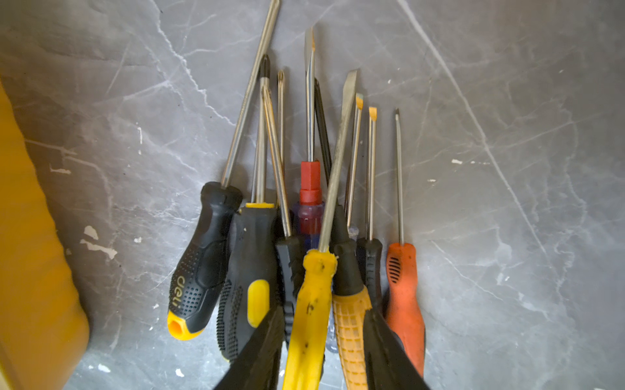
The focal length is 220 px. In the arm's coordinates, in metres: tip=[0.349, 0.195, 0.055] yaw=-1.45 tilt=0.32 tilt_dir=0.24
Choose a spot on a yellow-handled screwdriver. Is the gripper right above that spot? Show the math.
Yellow-handled screwdriver: at (312, 296)
Going straight down, the gripper lands at: (317, 320)
Error right in the image ≈ -0.002 m
Error up in the image ≈ 0.009 m
Image right, in the arm's axes = (cos(yaw), sin(yaw)) = (cos(-1.45), sin(-1.45)) = (0.121, -0.993)
Image up, in the arm's axes = (-sin(yaw), cos(yaw)) = (0.993, 0.121)
Move = error right × image right + error up × image up = -0.002 × (0.121, -0.993) + 0.009 × (0.993, 0.121) = (0.009, 0.003) m
Goal = tip + move = (0.349, 0.195) + (0.009, 0.003) = (0.358, 0.198) m
Length of the move = √(0.009² + 0.003²) = 0.009 m
Lined up (within 0.02 m)? 0.009 < 0.02, so yes
